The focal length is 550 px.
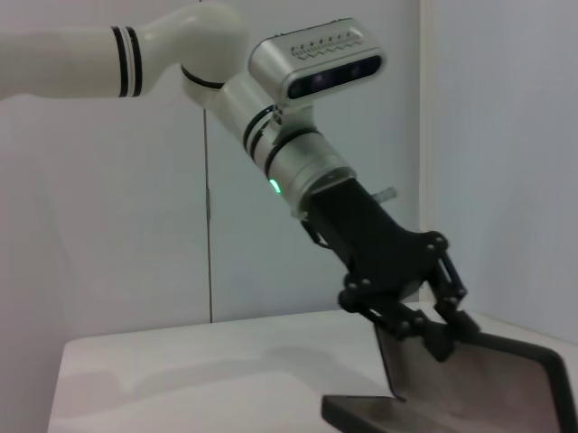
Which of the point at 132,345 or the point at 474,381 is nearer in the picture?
the point at 474,381

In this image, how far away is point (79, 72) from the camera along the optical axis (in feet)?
1.346

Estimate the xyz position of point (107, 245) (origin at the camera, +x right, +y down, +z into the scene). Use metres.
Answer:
(-0.252, 0.037, 0.735)

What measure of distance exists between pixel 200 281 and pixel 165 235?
8.5cm

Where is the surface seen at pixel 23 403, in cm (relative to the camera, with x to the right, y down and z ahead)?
(-35.2, 24.1, 71.5)

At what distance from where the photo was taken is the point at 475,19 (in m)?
0.795

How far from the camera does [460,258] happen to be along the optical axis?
0.870 metres

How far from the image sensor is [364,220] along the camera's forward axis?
395 mm

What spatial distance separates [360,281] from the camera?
0.374 metres

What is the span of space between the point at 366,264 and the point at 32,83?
27.5 centimetres

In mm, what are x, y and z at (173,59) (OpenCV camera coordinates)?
(-99, -130, 448)

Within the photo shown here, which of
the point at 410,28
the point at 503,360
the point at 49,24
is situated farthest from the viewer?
the point at 410,28

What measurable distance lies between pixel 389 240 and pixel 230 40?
212 millimetres

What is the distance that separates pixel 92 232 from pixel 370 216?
1.513ft

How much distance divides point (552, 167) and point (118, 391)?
57.0 cm

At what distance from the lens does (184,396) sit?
21.01 inches

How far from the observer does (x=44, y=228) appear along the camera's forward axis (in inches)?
27.67

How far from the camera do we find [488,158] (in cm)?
79.3

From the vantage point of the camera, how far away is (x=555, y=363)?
1.095 ft

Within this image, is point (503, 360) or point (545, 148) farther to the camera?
point (545, 148)

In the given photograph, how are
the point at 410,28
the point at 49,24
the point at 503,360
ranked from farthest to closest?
the point at 410,28 > the point at 49,24 > the point at 503,360

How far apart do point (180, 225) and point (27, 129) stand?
225 mm
